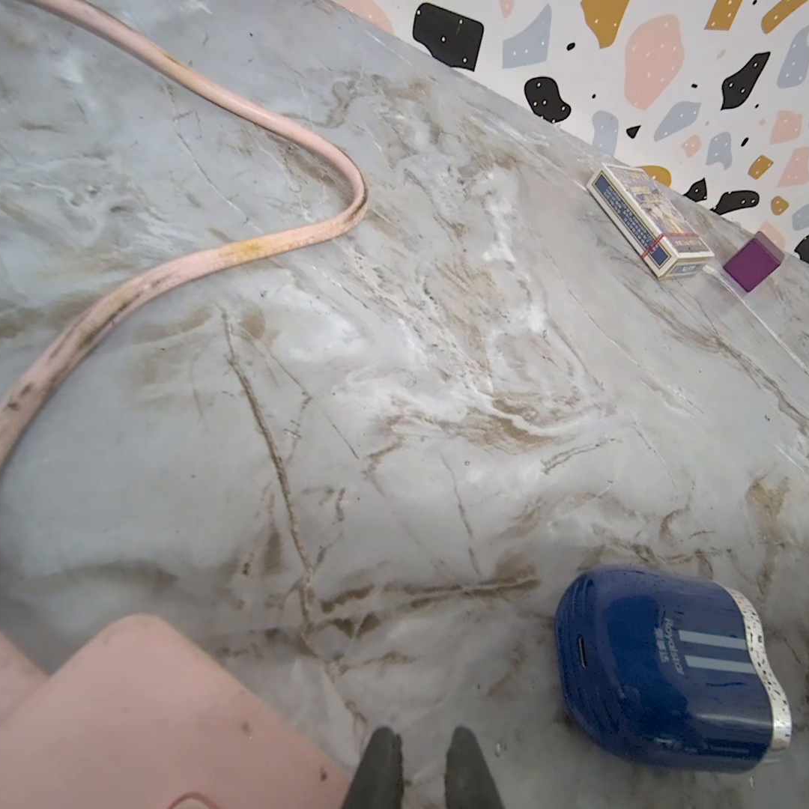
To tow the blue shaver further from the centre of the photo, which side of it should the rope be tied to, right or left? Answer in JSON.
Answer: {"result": "right"}
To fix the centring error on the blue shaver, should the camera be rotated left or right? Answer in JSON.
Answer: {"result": "right"}
